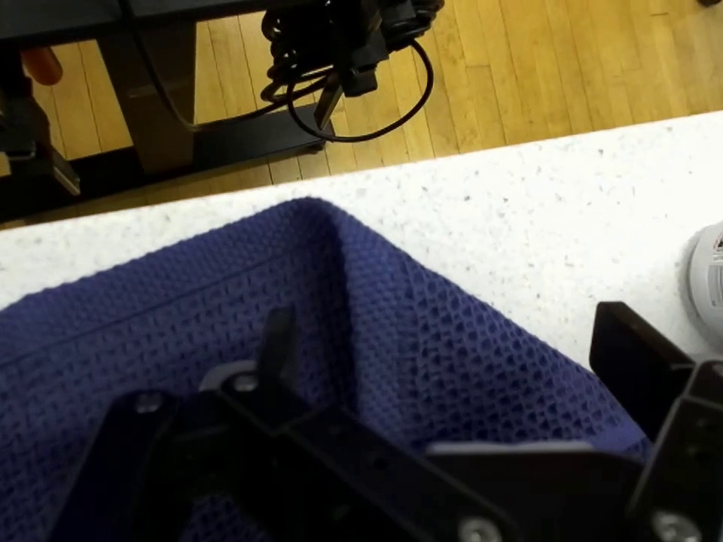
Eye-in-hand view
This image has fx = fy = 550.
The photo places the spot at pixel 252,169 at a depth of one hundred five centimetres.
The spot at pixel 611,468 is at a depth of nine centimetres.
From the viewpoint of this photo, the spot at pixel 636,234 is twenty-four centimetres away.
The range from the camera to the spot at pixel 279,40 is thirty-nine centimetres.
From the lens, the spot at pixel 656,491 is about eight centimetres away.
As for the spot at pixel 492,168 and the spot at pixel 359,373, the farther away is the spot at pixel 492,168.
The 3D distance between the spot at pixel 359,373 and the spot at pixel 252,169 comes to ninety-three centimetres.
